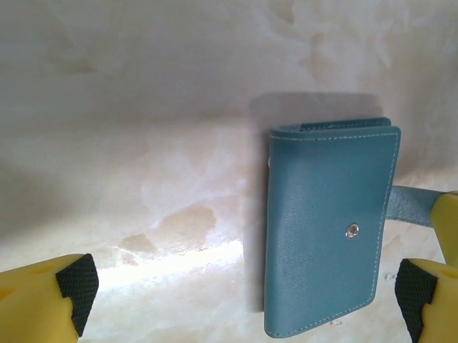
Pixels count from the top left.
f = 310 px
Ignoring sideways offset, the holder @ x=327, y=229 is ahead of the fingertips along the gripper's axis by 5.0 cm.
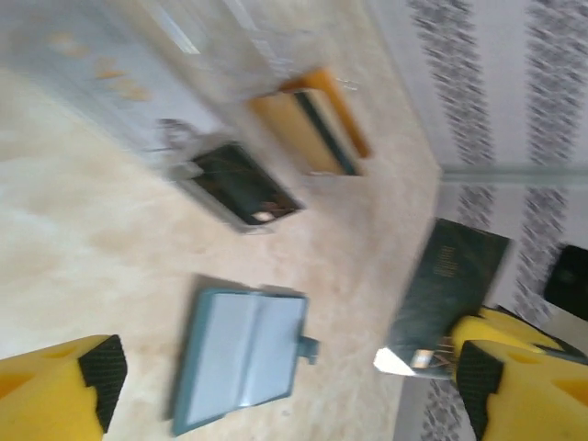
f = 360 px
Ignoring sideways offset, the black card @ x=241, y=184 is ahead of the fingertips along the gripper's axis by 16.4 cm.
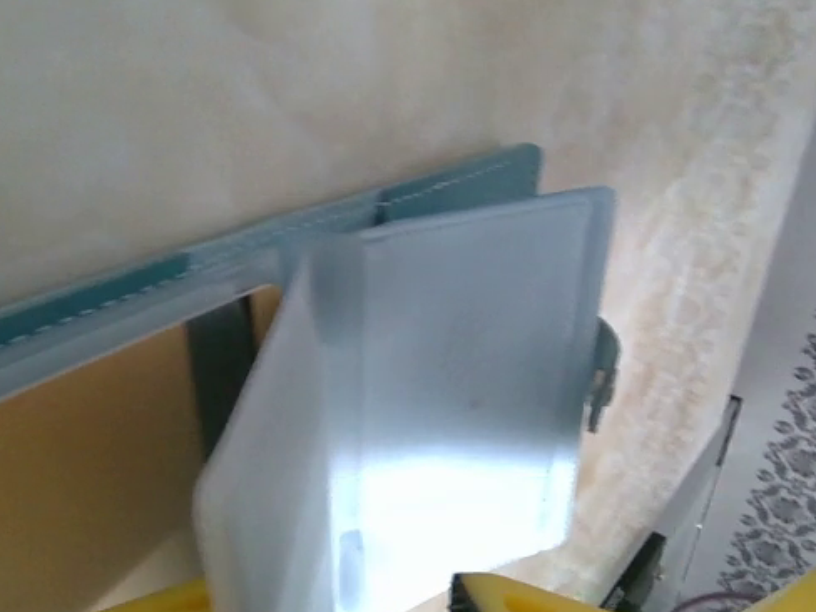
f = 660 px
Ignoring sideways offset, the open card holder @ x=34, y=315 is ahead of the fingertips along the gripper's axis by 0.7 cm.
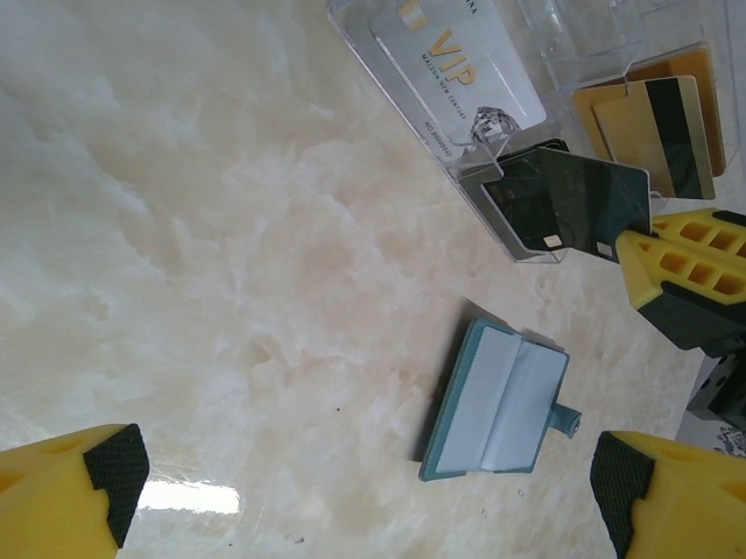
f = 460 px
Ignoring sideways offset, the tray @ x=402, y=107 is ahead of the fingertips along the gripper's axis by 16.8 cm.
